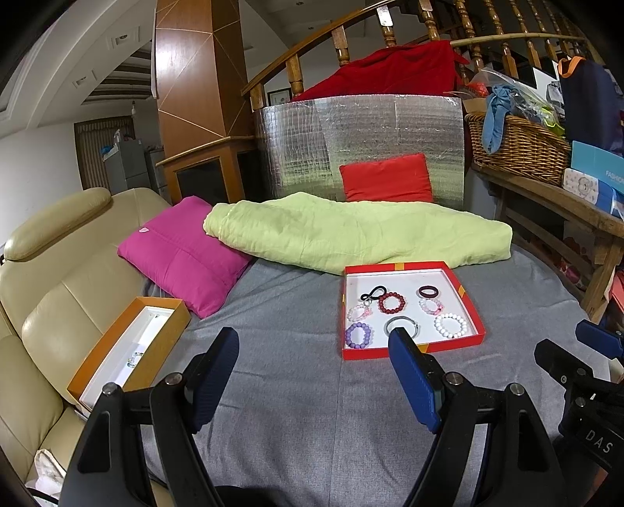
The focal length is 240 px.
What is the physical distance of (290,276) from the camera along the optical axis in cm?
64.8

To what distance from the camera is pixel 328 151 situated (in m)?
1.048

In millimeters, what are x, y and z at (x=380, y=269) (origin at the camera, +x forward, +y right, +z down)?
(588, 174, 5)

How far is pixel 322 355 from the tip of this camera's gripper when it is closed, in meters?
0.304

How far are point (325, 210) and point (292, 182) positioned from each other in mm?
472

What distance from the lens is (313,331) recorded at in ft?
1.521

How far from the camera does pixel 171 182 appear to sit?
1013 millimetres

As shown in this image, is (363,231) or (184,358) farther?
(363,231)

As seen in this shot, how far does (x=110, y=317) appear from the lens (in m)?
0.487

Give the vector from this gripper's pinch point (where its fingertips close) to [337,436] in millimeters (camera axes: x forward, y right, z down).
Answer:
(140, 35, 200)

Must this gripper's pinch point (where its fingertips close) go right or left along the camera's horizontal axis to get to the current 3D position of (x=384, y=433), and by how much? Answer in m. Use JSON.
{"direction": "right", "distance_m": 0.101}

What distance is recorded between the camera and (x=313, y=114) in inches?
37.39

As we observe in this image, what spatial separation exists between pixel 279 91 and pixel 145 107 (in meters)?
2.753

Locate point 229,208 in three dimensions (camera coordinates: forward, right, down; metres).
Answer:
(0.660, -0.243, -0.174)

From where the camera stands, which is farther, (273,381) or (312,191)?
(312,191)

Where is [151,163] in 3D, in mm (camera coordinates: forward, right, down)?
(3484, -3047, -1978)

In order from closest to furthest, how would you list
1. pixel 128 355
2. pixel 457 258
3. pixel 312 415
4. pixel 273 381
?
pixel 312 415
pixel 273 381
pixel 128 355
pixel 457 258

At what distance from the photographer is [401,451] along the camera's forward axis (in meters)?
0.233

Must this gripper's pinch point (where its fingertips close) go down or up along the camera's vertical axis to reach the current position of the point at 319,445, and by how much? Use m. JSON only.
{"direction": "down", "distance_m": 0.211}

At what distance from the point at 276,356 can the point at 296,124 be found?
1.016 m

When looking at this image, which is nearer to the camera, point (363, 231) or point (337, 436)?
point (337, 436)

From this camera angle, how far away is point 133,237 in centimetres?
57.6

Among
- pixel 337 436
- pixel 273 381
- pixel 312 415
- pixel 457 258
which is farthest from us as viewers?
pixel 457 258

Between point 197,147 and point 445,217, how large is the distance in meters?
1.024

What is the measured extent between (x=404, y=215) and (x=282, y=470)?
0.699m

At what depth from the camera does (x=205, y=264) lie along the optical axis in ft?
1.976

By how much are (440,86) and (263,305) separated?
117.1cm
